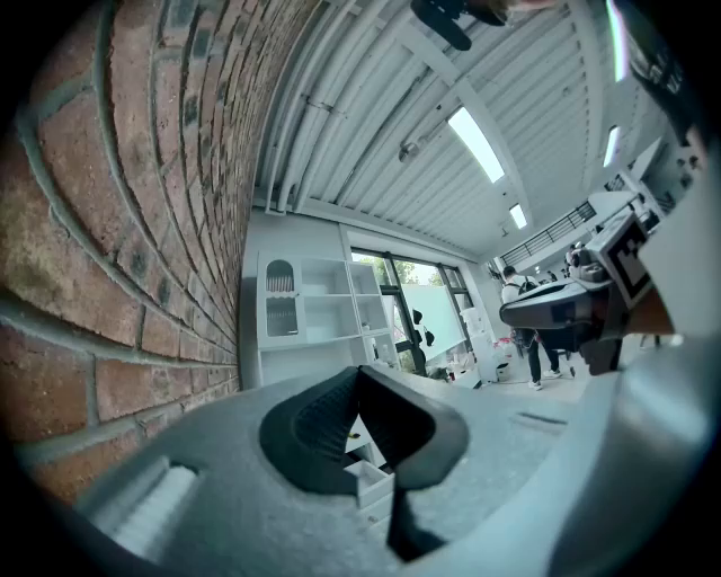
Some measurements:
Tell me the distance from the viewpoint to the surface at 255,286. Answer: 1.27 m, roughly.
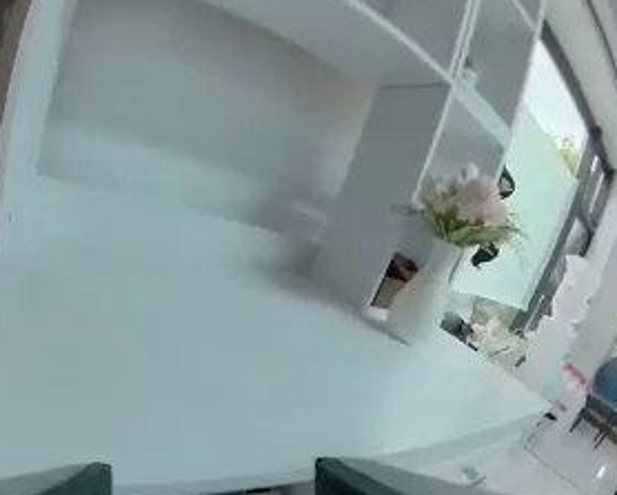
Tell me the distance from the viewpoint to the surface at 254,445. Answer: 0.23 m, roughly.
